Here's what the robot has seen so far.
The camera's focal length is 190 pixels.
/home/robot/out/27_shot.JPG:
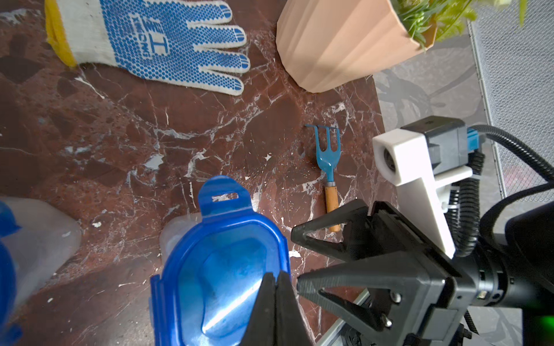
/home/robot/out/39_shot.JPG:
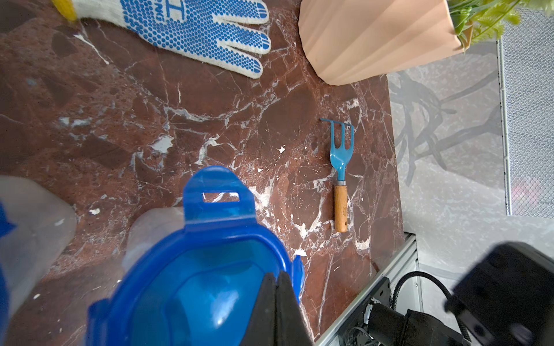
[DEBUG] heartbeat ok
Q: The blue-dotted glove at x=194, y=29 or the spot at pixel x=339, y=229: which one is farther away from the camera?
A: spot at pixel x=339, y=229
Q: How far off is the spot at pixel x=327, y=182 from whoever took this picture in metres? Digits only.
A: 0.360
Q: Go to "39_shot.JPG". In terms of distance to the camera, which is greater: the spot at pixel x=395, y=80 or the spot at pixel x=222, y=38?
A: spot at pixel x=395, y=80
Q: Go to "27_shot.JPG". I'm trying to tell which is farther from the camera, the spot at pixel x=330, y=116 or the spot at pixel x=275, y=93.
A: spot at pixel x=330, y=116
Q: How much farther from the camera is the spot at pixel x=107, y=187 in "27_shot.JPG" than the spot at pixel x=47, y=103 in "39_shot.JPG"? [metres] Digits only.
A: 0.049
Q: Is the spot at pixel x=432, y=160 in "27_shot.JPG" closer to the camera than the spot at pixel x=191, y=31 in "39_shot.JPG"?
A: yep
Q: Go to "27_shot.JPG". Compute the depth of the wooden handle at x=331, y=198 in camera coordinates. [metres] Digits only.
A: 0.364
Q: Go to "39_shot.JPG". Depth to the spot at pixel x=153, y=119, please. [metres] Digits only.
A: 0.195
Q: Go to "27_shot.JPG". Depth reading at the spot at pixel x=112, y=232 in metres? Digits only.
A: 0.200
